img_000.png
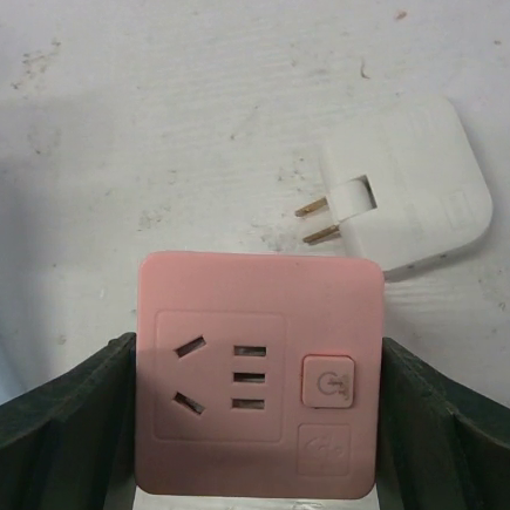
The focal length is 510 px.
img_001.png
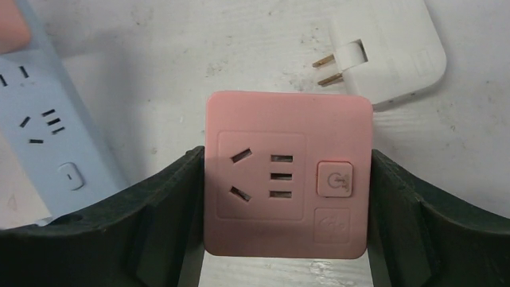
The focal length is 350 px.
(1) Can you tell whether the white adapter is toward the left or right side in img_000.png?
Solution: right
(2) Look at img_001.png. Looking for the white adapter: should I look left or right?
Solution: right
